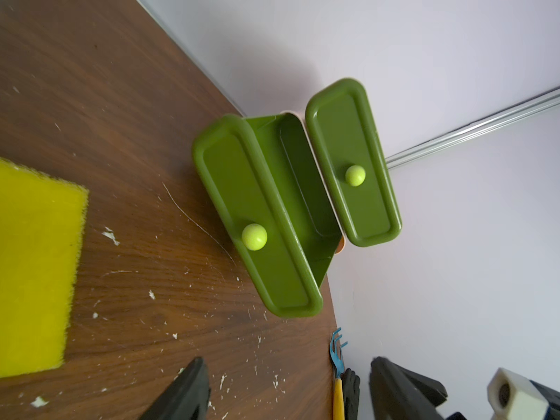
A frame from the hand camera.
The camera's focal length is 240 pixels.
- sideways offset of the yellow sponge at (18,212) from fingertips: 16 cm to the left
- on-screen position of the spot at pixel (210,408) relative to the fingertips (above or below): below
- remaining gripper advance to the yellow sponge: 7 cm
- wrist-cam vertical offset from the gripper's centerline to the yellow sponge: 3 cm up
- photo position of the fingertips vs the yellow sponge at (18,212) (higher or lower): lower
